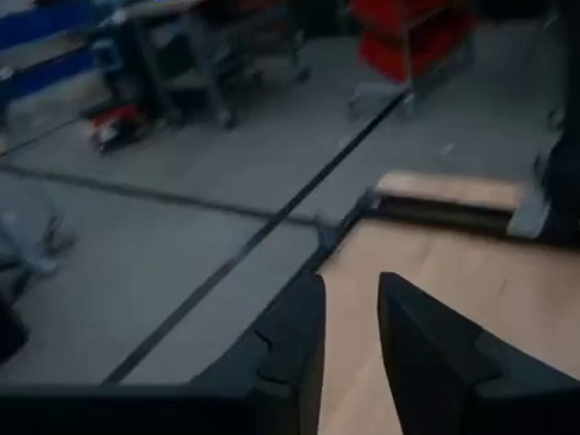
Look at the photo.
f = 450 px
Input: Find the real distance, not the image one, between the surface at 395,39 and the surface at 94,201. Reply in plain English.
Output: My estimate is 227 cm.
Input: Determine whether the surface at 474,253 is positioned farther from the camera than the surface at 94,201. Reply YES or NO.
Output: NO
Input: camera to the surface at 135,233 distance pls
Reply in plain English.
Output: The depth is 261 cm.
